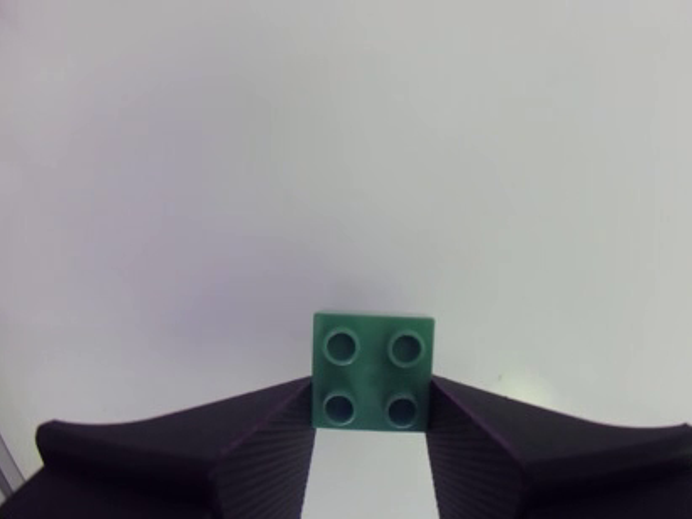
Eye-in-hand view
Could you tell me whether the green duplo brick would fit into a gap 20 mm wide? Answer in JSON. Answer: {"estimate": false}
